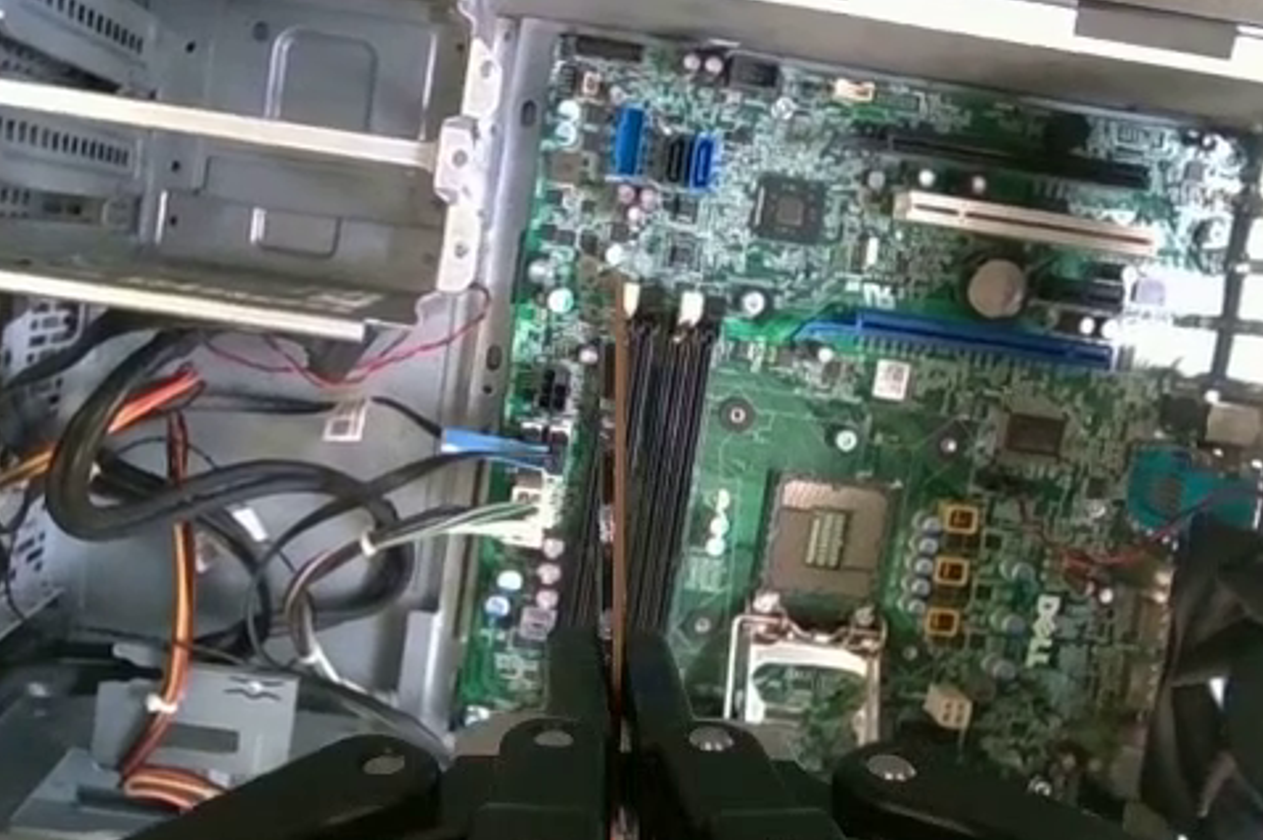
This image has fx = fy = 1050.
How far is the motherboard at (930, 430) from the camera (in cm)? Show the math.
Real size ≈ 24.5 cm
Edge pixels: (514, 374), (1260, 475)
Size in the image = sqrt((1260 - 514)^2 + (475 - 374)^2) = 753 px
Distance from the camera = focal length * real size / size in the image = 1050 * 24.5 / 753 = 34.2 cm
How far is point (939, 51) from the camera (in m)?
0.317
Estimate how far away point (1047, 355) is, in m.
0.358
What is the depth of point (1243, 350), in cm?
35.3
